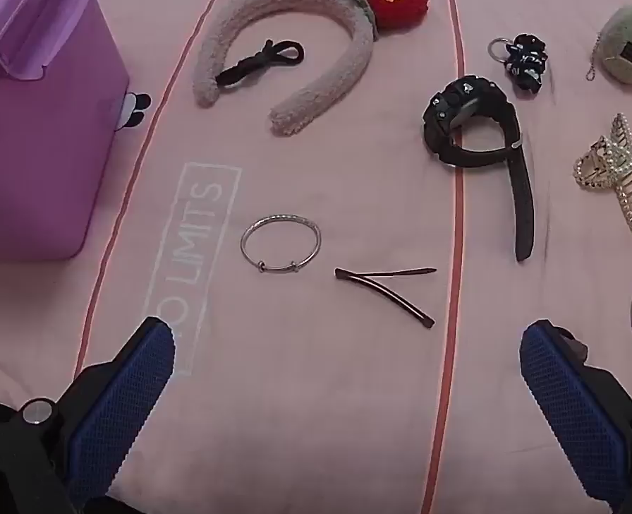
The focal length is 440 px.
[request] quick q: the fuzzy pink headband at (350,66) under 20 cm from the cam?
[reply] No.
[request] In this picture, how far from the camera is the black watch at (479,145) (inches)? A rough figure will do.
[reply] Around 12 in.
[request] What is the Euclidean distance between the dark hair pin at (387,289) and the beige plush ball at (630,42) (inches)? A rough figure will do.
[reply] Best guess: 12 in.
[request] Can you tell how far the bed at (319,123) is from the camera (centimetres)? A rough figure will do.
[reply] 32 cm from the camera.
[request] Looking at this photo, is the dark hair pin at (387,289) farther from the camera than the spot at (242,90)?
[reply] No.
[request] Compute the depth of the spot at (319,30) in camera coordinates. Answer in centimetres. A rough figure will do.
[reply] I'd estimate 36 cm.
